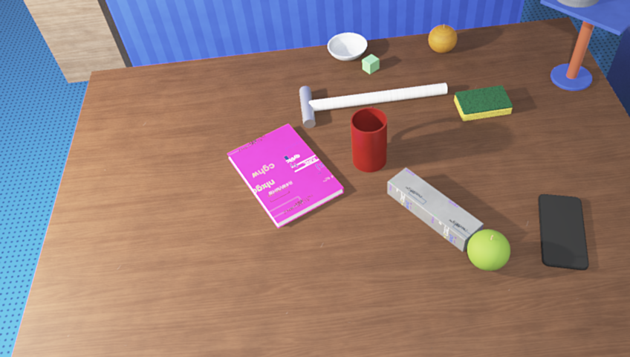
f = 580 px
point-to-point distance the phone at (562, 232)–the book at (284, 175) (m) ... 0.532
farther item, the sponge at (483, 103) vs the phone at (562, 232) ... sponge
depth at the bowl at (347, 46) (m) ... 1.429
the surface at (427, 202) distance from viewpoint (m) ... 1.061
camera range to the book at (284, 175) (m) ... 1.164
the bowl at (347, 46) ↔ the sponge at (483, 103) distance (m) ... 0.380
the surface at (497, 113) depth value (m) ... 1.230
